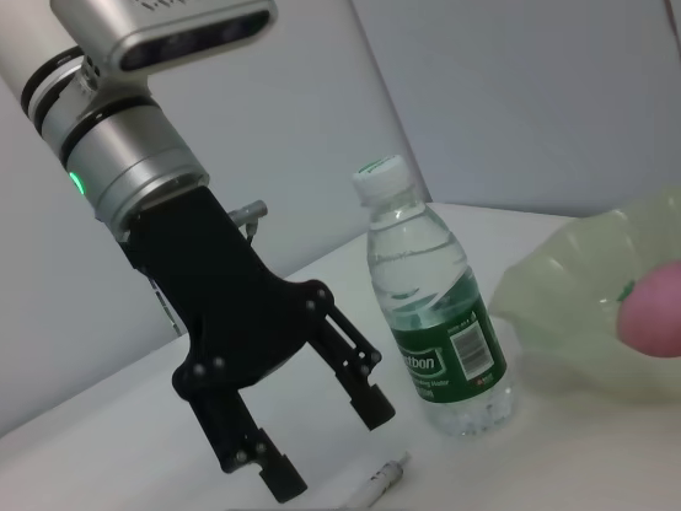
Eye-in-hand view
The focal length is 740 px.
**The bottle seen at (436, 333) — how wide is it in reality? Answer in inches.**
Somewhere near 2.3 inches.

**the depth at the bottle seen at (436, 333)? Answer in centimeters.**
The bottle seen at (436, 333) sits about 43.7 centimeters away.

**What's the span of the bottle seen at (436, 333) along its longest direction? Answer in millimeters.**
Approximately 178 millimeters.

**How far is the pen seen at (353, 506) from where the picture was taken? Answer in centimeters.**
43.6 centimeters.

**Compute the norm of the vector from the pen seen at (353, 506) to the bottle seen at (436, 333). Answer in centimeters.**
Just about 11.2 centimeters.

